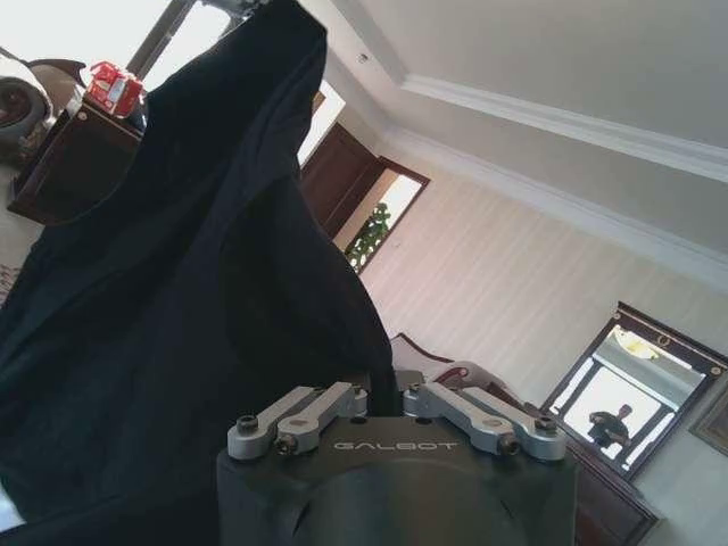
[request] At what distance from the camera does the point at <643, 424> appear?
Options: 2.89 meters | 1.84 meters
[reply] 2.89 meters
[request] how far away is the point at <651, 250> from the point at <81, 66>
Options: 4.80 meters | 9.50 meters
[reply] 4.80 meters
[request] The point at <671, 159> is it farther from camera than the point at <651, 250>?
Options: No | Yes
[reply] No
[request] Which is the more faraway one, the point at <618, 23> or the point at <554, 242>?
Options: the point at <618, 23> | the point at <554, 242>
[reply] the point at <554, 242>
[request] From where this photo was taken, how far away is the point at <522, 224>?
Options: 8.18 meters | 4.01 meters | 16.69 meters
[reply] 4.01 meters
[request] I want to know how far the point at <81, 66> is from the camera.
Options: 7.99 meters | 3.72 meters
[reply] 3.72 meters
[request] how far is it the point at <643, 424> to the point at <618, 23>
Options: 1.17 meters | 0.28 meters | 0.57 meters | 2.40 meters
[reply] 2.40 meters
